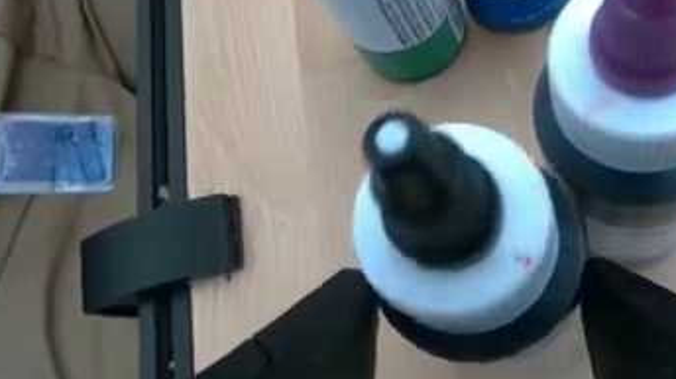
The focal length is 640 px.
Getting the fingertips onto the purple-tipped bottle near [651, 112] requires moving 21 millimeters right, 33 millimeters up and 12 millimeters back.
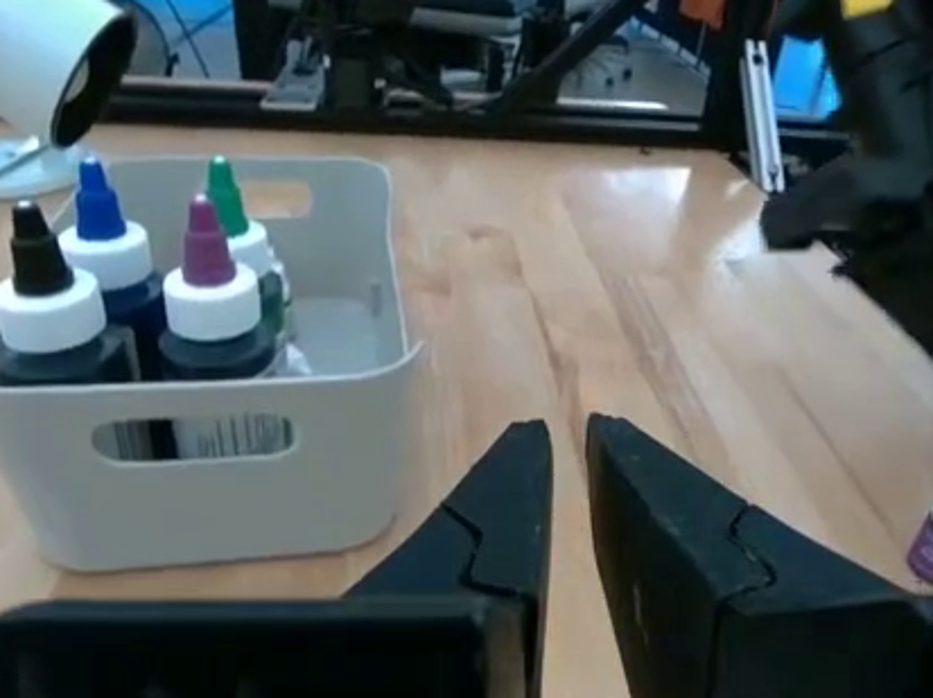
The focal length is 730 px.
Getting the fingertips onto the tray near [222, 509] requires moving 101 millimeters left, 91 millimeters down and 109 millimeters forward.
